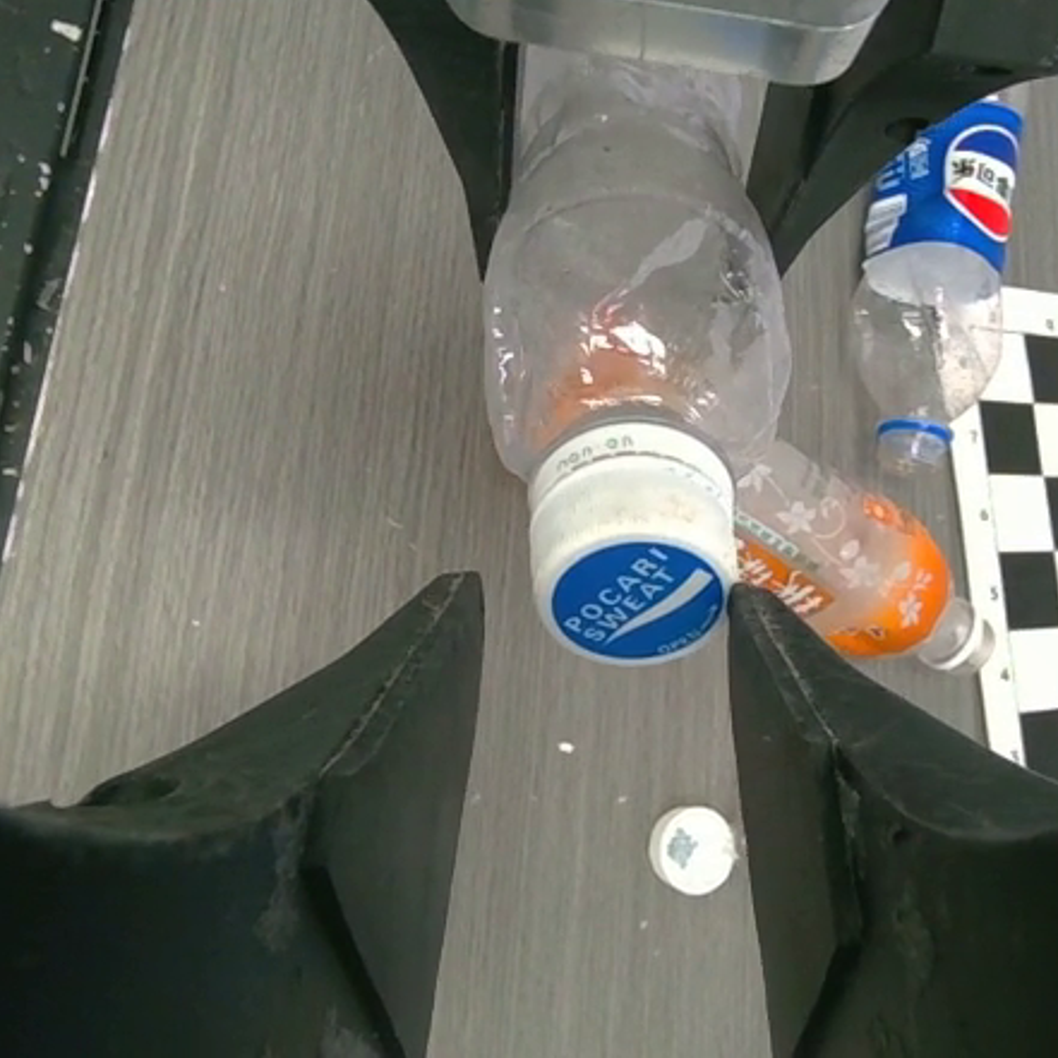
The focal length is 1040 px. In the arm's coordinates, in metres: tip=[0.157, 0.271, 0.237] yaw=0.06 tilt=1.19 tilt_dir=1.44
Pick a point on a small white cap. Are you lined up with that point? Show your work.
Small white cap: at (694, 848)
Going straight down, the gripper lands at: (598, 602)
Error right in the image ≈ 0.141 m
Error up in the image ≈ -0.054 m
Image right, in the arm's axes = (cos(yaw), sin(yaw)) = (cos(0.06), sin(0.06)) = (0.998, 0.060)
Image up, in the arm's axes = (-sin(yaw), cos(yaw)) = (-0.060, 0.998)
Move = error right × image right + error up × image up = 0.141 × (0.998, 0.060) + (-0.054) × (-0.060, 0.998) = (0.144, -0.045) m
Target = tip + move = (0.157, 0.271) + (0.144, -0.045) = (0.301, 0.226) m
Length of the move = √(0.144² + (-0.045)²) = 0.151 m
Lined up (within 0.02 m)? 0.151 ≥ 0.02, so no
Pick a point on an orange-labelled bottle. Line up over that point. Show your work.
Orange-labelled bottle: at (843, 555)
Going straight down, the gripper lands at: (598, 602)
Error right in the image ≈ 0.170 m
Error up in the image ≈ 0.050 m
Image right, in the arm's axes = (cos(yaw), sin(yaw)) = (cos(0.06), sin(0.06)) = (0.998, 0.060)
Image up, in the arm's axes = (-sin(yaw), cos(yaw)) = (-0.060, 0.998)
Move = error right × image right + error up × image up = 0.170 × (0.998, 0.060) + 0.050 × (-0.060, 0.998) = (0.167, 0.060) m
Target = tip + move = (0.157, 0.271) + (0.167, 0.060) = (0.324, 0.331) m
Length of the move = √(0.167² + 0.060²) = 0.177 m
Lined up already (within 0.02 m)? 0.177 ≥ 0.02, so no
